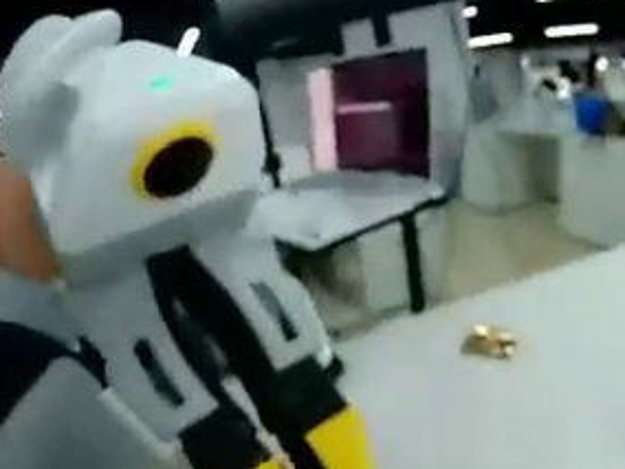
Operator: What's the distance from my viewpoint to point 60,80? [cm] Tell me briefly.
Robot: 11.5 cm from the camera.
Operator: what depth is point 170,137 at
[cm] Tell me briefly.
Robot: Estimated at 12.0 cm.
Operator: Is the gap between the camera and point 357,78 smaller than 190 cm?
Robot: yes
Operator: Distance from point 170,137 to point 141,102? [cm] Tell me briefly.
Robot: Close to 1.3 cm.
Operator: Would point 454,247 be more than 130 cm from the camera in this shot?
Robot: yes
Operator: Let me know the depth of point 318,153. [cm] Tell me briefly.
Robot: About 94.3 cm from the camera.
Operator: Find the distance between point 141,102 and the camera. [cm] Tell me briefly.
Robot: 11.4 cm or so.
